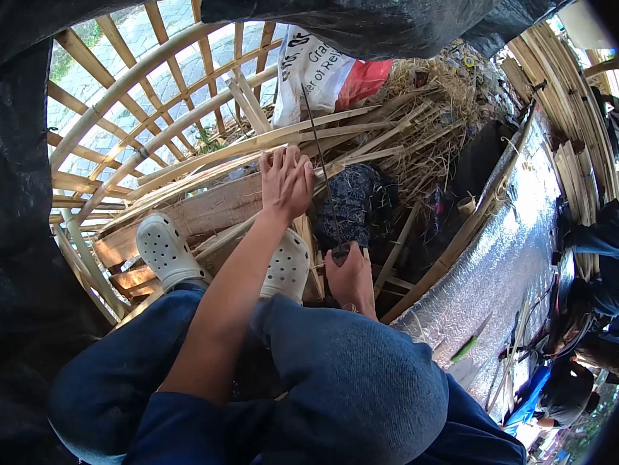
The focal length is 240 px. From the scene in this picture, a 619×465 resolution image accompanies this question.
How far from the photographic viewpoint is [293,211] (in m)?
0.402

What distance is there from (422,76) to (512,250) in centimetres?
89.3

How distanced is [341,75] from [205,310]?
633 mm

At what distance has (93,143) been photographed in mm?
1308

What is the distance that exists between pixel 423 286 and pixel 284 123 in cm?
59.0

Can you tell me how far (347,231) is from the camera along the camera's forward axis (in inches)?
24.69

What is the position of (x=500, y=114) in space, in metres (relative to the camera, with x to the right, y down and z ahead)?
(1.467, -0.873, 1.187)

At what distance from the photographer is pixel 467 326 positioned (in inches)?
19.30

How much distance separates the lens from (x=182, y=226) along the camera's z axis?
0.460m

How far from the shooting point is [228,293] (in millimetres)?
263

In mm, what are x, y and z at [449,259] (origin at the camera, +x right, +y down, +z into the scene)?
(343, 66, 510)

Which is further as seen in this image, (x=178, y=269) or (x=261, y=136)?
(x=261, y=136)

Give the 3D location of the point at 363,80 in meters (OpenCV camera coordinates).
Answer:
(0.188, -0.504, 0.665)

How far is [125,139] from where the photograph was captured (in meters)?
0.478

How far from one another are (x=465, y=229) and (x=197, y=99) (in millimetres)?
1894

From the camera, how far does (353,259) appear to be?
395 mm

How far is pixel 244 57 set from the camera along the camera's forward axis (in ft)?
1.784

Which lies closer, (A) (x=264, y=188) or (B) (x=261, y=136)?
(A) (x=264, y=188)

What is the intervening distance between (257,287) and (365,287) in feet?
0.613

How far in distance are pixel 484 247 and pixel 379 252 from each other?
346 mm
